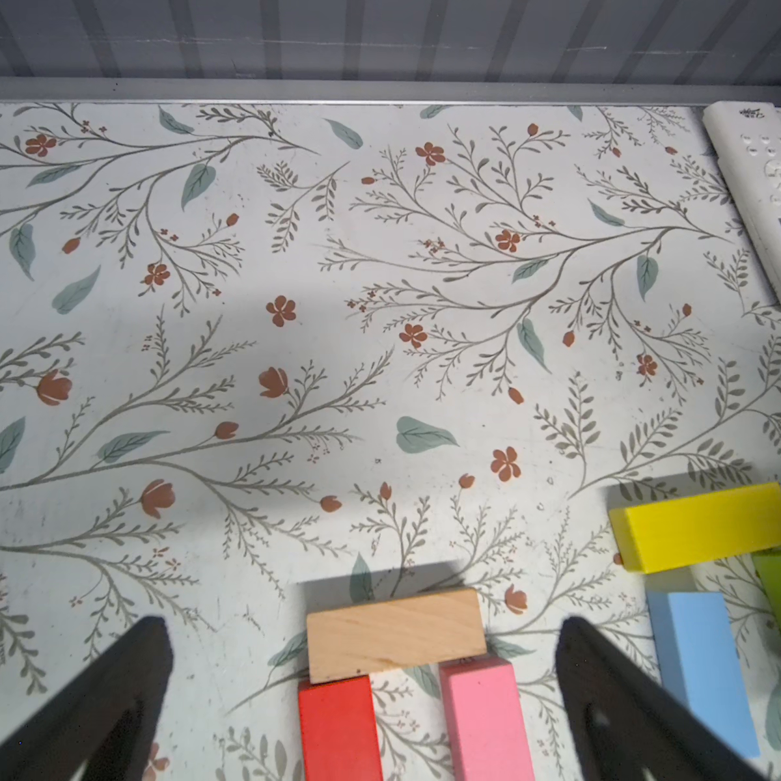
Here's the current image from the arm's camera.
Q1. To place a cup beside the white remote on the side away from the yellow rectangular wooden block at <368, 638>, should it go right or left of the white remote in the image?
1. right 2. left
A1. 1

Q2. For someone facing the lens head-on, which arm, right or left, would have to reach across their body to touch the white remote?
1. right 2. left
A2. 1

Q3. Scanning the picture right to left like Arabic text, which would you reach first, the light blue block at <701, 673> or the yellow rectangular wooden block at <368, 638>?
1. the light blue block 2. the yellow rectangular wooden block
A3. 1

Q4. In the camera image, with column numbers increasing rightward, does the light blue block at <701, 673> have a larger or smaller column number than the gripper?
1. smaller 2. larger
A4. 2

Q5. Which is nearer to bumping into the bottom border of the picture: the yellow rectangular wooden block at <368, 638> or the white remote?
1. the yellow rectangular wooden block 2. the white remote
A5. 1

